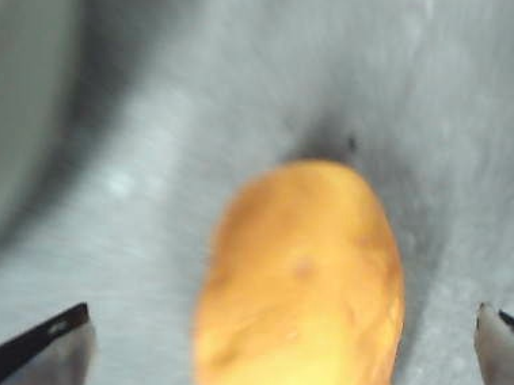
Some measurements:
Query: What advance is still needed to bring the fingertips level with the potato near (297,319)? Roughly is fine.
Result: 0.03 meters from the fingertips.
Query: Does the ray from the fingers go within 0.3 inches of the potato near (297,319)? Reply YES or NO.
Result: NO
